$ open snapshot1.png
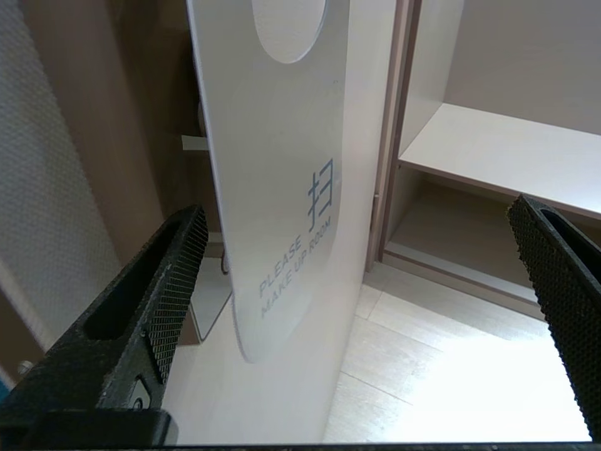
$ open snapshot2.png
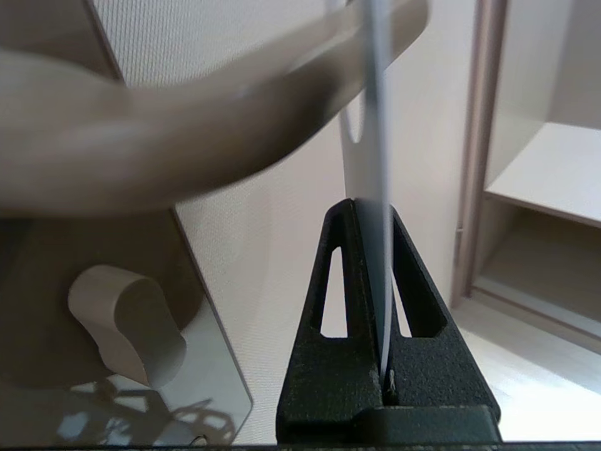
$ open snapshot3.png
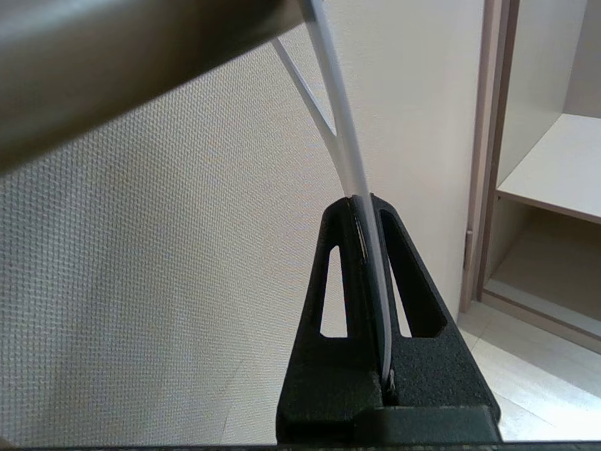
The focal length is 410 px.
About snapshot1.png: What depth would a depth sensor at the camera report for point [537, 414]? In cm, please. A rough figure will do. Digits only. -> 95
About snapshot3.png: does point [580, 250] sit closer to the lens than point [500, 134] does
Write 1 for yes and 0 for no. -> 0
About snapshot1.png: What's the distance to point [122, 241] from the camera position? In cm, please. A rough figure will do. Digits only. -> 13
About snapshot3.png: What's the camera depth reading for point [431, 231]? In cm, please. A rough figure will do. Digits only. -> 73
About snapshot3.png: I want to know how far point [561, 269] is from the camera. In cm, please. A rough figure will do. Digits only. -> 106
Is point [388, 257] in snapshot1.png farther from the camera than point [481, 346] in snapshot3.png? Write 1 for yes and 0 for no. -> 1
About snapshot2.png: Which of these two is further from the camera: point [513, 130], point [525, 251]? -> point [525, 251]
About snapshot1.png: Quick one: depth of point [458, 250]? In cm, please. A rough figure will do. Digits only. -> 125
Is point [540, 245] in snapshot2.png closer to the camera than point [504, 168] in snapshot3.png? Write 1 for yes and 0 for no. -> 0
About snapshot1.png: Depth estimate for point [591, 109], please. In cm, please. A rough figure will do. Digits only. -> 115
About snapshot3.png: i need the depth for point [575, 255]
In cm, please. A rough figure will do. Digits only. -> 108
